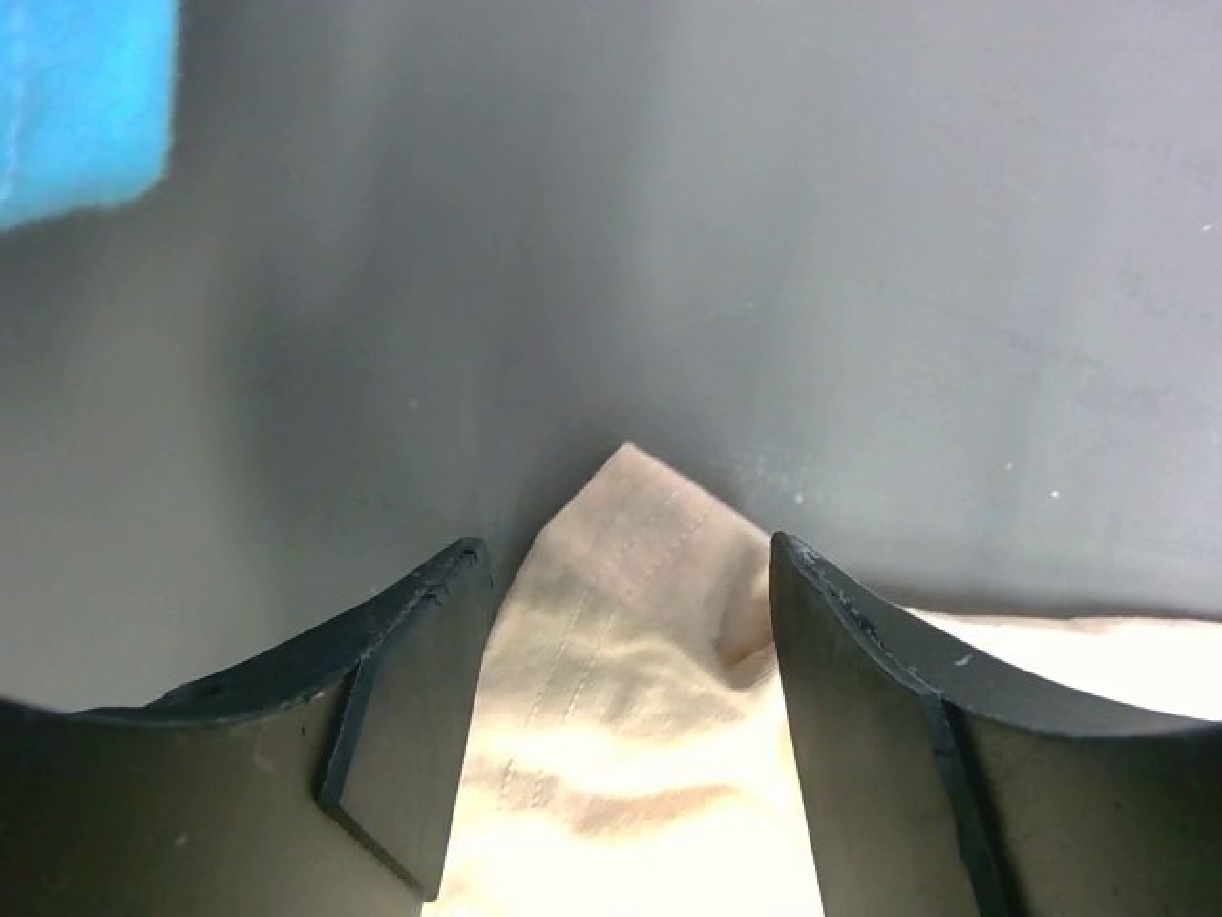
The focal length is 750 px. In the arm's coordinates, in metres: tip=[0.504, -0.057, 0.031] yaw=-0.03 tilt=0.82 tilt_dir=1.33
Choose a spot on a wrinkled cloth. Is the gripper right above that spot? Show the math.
Wrinkled cloth: pixel (631, 778)
Spot straight below the gripper: (619, 549)
Error right in the image ≈ 0.003 m
Error up in the image ≈ -0.051 m
Image right, in the arm's axes = (cos(yaw), sin(yaw)) = (cos(-0.03), sin(-0.03)) = (1.000, -0.030)
Image up, in the arm's axes = (-sin(yaw), cos(yaw)) = (0.030, 1.000)
Move = error right · image right + error up · image up = 0.003 · (1.000, -0.030) + (-0.051) · (0.030, 1.000) = (0.001, -0.051) m
Target = tip + move = (0.504, -0.057) + (0.001, -0.051) = (0.505, -0.108) m
Distance to move = √(0.001² + (-0.051)²) = 0.051 m
Lined up (within 0.02 m)? 0.051 ≥ 0.02, so no
